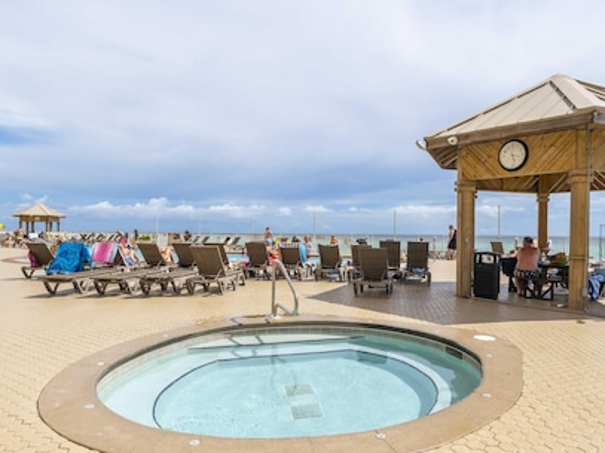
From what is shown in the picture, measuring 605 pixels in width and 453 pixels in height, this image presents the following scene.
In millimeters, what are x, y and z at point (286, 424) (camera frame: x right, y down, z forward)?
(-132, 1859, 4303)

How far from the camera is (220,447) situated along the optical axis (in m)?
3.09

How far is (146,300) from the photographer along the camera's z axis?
975 cm

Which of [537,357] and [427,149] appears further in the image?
[427,149]

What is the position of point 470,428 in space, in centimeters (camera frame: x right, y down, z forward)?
(124, 149, 317)

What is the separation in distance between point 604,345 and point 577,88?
5450mm

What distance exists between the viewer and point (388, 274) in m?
10.6

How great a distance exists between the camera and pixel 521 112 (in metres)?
8.51

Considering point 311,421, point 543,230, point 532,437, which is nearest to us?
point 532,437

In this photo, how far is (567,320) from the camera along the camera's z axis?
6.89 m

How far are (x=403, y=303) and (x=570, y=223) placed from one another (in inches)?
137

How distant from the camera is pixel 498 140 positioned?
8596mm

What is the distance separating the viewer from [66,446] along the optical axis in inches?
130

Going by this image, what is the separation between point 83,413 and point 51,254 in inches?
416

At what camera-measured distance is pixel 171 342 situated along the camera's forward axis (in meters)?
6.22

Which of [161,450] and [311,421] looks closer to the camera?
[161,450]

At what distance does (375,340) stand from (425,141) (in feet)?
16.1

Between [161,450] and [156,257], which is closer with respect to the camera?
[161,450]

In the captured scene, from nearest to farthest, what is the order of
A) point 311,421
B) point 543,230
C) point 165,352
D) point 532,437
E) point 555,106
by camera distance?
point 532,437 < point 311,421 < point 165,352 < point 555,106 < point 543,230

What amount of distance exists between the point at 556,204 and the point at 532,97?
6.05 m

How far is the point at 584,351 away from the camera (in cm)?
510

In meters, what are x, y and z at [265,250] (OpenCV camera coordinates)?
(-1.00, 0.70, 13.47)

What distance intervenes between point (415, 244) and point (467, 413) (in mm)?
9086
